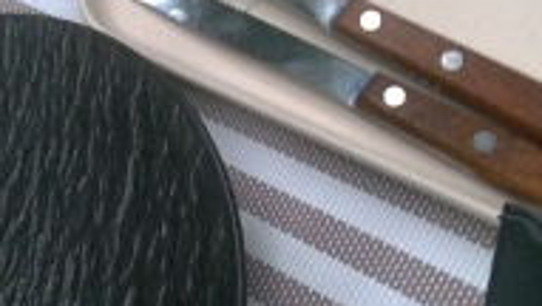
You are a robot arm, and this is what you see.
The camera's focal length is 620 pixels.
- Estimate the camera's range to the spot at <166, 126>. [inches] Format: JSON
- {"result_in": 7.5}
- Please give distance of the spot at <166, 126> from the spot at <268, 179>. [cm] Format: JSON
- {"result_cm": 3.8}
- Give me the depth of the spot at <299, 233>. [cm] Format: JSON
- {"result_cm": 19.3}
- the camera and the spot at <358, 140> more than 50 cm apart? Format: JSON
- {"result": false}
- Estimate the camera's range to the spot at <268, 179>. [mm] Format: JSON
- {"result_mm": 202}
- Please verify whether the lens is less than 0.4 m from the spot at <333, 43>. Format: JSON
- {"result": true}
